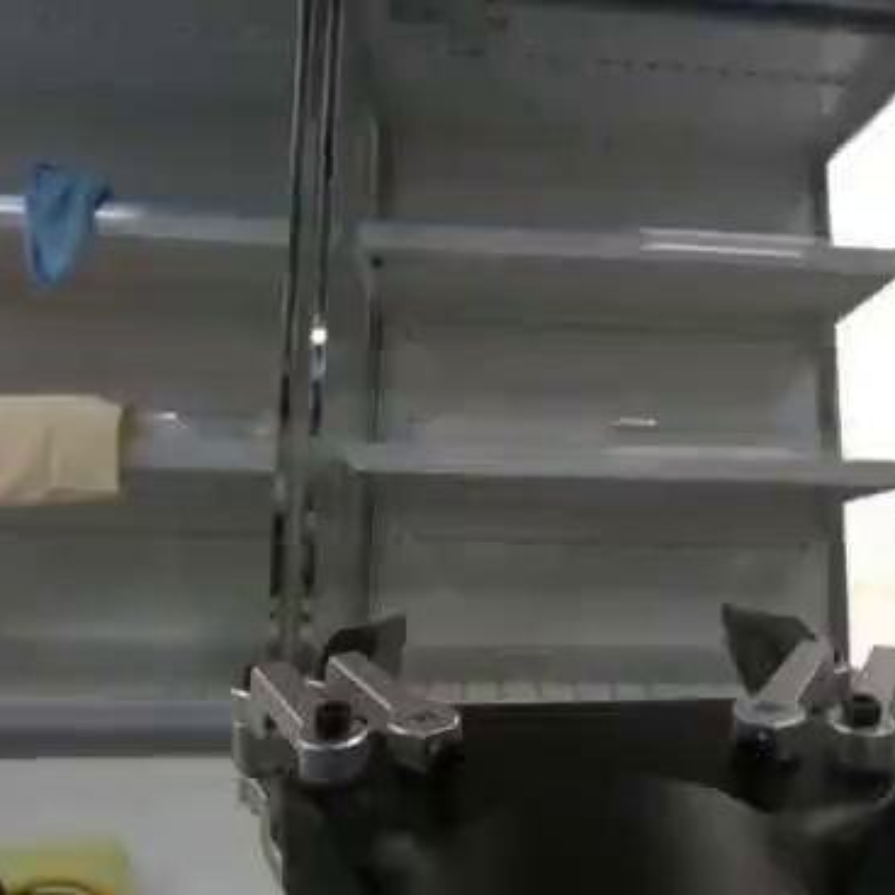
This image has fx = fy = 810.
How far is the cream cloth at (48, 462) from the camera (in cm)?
115.2
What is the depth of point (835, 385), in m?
1.638
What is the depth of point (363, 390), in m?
1.391
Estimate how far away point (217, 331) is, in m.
1.546
